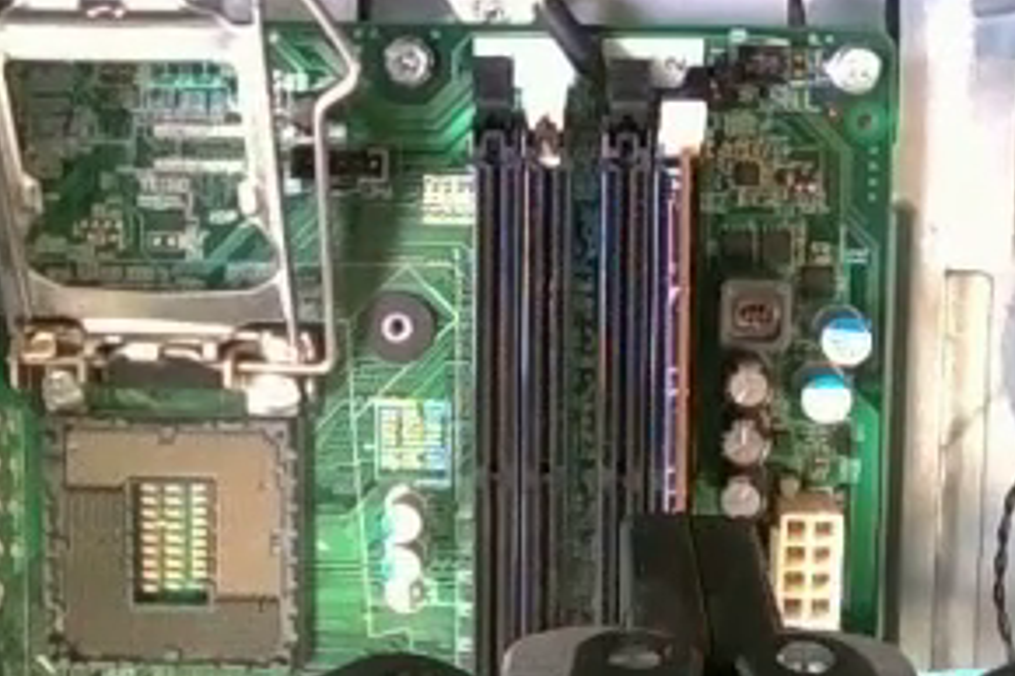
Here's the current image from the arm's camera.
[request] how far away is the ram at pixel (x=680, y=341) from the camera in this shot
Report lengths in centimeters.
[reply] I'd estimate 21.7 cm.
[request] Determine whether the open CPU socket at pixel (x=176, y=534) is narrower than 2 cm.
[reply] Nope
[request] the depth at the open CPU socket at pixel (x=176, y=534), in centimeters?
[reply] I'd say 23.1 cm.
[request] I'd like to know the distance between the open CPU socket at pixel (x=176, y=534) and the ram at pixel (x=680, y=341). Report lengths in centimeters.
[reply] It's about 9.1 cm.
